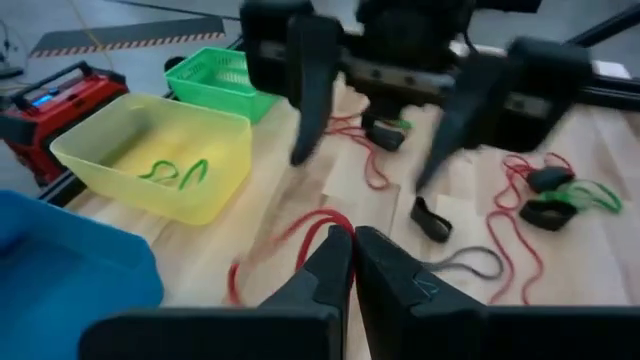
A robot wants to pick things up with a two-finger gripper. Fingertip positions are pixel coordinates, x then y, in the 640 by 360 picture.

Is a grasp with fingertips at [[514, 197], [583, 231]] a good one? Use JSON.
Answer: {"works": true}

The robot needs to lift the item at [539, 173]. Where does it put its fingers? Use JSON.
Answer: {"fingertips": [[524, 171], [582, 219]]}

